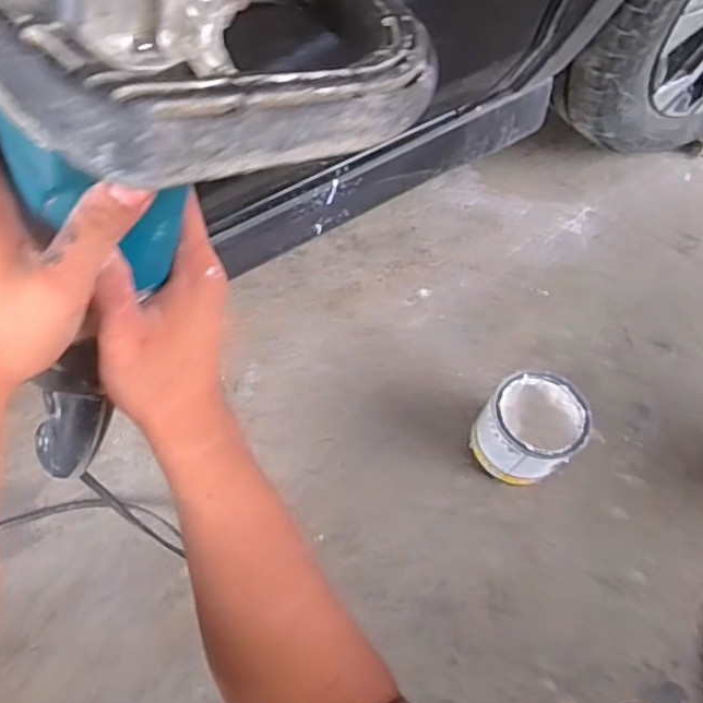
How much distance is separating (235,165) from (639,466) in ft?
2.618

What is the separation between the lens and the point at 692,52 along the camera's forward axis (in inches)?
32.51

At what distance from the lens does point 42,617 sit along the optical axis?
727 millimetres

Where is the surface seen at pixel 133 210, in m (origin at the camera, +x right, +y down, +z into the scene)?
(-0.085, -0.055, 0.231)

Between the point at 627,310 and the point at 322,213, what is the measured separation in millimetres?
481

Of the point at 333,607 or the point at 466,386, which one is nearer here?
the point at 333,607

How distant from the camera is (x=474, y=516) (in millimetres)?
804

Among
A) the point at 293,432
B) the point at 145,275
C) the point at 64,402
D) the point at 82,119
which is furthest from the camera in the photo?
the point at 293,432

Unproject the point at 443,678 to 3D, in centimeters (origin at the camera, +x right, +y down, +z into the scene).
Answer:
(8.8, 34.3, 75.2)

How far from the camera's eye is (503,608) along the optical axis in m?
0.769

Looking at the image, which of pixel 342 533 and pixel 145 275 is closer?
pixel 145 275

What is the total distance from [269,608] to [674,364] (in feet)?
2.343

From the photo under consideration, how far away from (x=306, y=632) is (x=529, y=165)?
83.3 cm

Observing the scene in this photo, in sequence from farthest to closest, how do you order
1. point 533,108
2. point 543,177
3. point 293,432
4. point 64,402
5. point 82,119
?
1. point 543,177
2. point 293,432
3. point 533,108
4. point 64,402
5. point 82,119

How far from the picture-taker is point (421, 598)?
0.773 metres

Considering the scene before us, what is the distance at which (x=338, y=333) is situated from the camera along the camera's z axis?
89.0 cm

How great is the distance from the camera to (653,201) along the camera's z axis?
989 mm

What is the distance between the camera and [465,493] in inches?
32.06

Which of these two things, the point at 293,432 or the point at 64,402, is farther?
the point at 293,432

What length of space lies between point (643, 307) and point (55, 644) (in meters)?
0.852

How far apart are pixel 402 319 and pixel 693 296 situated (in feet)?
1.267

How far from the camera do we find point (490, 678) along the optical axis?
0.748m

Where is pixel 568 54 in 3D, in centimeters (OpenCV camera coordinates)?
(21.2, -30.4, 66.0)
